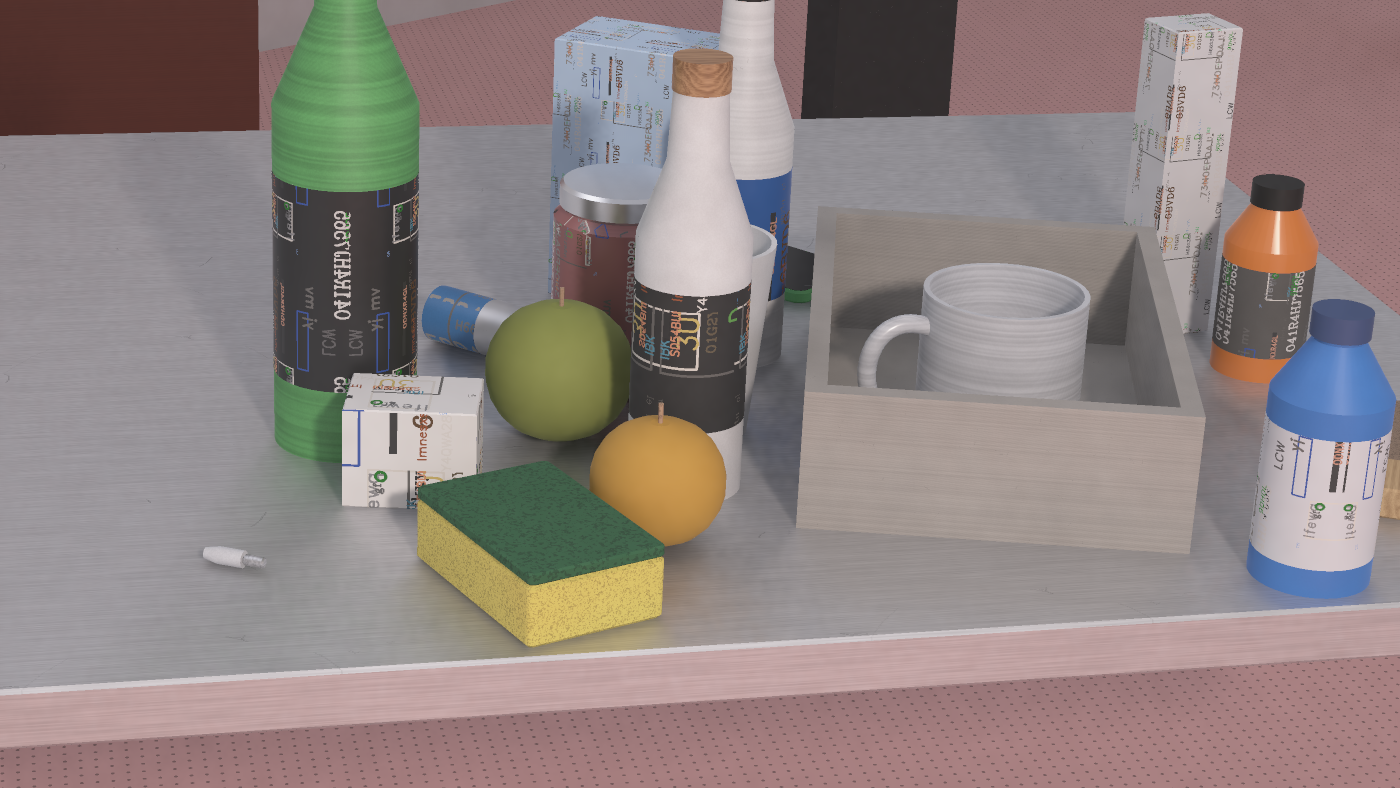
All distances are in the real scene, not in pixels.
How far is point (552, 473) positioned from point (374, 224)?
0.542 ft

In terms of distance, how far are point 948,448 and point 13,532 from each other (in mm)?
466

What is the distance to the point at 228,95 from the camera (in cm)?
293.2

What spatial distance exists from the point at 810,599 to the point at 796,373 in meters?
0.299

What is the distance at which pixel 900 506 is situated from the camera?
147.2cm

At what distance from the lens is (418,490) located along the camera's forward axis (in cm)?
141.0

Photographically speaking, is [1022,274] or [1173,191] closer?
[1022,274]

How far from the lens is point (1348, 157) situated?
4.257 m

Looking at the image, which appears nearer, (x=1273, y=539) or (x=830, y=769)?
(x=1273, y=539)

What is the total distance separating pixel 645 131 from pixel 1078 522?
1.330ft

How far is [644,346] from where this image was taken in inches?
58.18

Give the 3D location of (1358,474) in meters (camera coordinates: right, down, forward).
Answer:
(0.319, 0.039, 1.407)

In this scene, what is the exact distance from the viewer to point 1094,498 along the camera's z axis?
1.464 meters

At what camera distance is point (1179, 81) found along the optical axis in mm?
1700

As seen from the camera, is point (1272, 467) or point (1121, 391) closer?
point (1272, 467)

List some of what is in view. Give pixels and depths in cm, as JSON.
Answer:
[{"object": "plug", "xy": [233, 557], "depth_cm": 140.2}, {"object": "box", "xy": [408, 436], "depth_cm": 146.4}]

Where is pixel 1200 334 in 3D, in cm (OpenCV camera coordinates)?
(30.6, -3.6, 177.2)

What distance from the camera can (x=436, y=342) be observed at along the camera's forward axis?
1.700 metres
